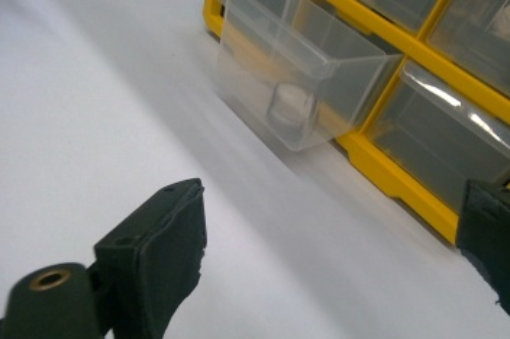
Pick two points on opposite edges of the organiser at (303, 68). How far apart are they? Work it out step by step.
Actual span ≈ 13.9 cm
Opposite edges: (223, 26), (366, 115)
Apparent span = √((366 − 223)² + (115 − 26)²) = 168 px
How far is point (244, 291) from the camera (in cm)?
17.4
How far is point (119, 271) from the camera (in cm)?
6.3
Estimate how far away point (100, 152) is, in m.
0.205
